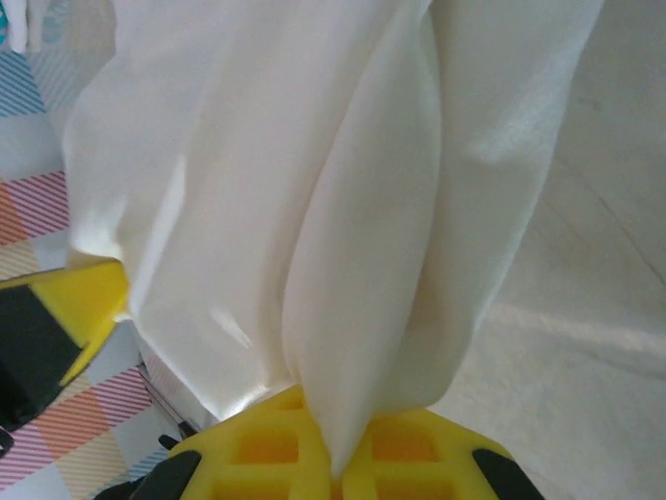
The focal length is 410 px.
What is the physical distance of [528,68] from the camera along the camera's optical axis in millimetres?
85

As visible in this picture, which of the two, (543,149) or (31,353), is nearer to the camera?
(543,149)

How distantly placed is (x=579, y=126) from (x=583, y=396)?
69 mm

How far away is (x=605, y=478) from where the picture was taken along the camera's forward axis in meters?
0.11

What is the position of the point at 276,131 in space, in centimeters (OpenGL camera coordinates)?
(-1.7, 4.0, -13.6)

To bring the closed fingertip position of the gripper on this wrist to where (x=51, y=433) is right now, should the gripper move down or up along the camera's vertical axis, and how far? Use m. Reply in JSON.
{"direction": "down", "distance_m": 0.256}

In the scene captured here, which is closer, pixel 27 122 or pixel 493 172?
pixel 493 172

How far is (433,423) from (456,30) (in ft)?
0.26

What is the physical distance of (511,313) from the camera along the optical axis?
0.373 ft

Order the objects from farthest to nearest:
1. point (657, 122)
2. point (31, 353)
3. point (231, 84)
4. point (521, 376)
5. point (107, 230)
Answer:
1. point (107, 230)
2. point (31, 353)
3. point (231, 84)
4. point (521, 376)
5. point (657, 122)

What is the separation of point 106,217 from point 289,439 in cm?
17.8

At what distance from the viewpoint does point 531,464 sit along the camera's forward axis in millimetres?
126

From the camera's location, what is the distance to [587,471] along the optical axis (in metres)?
0.11

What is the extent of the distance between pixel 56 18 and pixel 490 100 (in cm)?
42.0

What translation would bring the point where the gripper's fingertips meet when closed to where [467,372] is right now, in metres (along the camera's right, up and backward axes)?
(0.044, -0.004, -0.040)

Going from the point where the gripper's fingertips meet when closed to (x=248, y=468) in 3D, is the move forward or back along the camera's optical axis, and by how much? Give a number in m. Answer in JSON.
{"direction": "back", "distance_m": 0.034}

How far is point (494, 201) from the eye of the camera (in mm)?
97

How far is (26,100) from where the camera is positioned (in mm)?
602

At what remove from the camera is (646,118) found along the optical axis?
0.252 ft

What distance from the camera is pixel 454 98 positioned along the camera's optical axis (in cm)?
9.1

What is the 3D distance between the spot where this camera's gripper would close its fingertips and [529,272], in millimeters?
60

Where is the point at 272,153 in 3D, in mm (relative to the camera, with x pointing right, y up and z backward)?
(-19, 33, -140)

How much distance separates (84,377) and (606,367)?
76.6 cm

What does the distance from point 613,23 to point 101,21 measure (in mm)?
313

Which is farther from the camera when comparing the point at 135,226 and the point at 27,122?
the point at 27,122

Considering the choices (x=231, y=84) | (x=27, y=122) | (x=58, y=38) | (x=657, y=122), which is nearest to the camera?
(x=657, y=122)

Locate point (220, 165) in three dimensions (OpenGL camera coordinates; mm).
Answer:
(-43, 35, -164)
